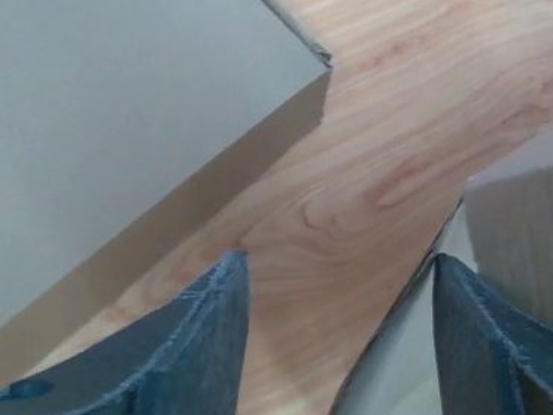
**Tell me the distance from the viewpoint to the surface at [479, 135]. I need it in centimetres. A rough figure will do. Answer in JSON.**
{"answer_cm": 41}

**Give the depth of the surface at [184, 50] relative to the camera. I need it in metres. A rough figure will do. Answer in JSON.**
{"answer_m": 0.32}

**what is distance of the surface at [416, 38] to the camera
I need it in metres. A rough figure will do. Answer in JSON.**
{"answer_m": 0.42}

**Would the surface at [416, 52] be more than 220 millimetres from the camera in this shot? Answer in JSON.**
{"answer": true}

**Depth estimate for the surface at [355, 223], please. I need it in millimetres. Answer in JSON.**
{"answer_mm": 377}

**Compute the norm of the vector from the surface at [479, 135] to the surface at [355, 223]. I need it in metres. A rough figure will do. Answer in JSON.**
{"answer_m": 0.11}

